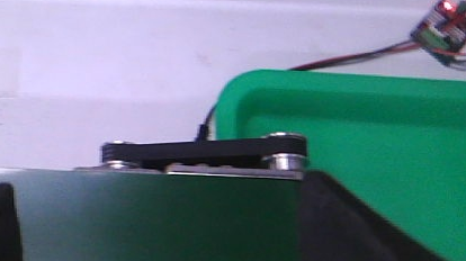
Q: If you want to line up with the green tray near x=423, y=149, is it a left or a right move?
A: right
Q: how far ahead of the gripper tips is the green tray near x=423, y=149 along its axis
In cm, please.
A: approx. 22.8cm
